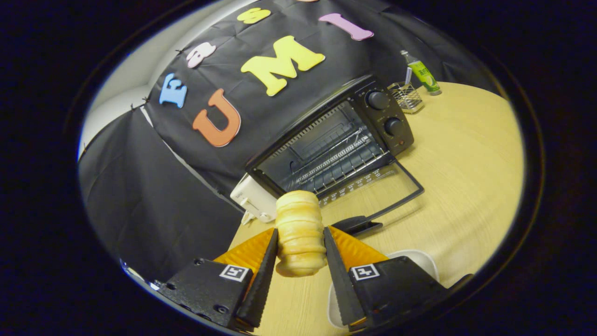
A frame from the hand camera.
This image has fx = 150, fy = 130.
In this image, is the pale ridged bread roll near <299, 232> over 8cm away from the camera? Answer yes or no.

Yes

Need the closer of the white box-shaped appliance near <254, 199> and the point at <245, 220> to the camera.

The white box-shaped appliance near <254, 199>

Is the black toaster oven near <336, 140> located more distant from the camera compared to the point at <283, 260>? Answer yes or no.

Yes

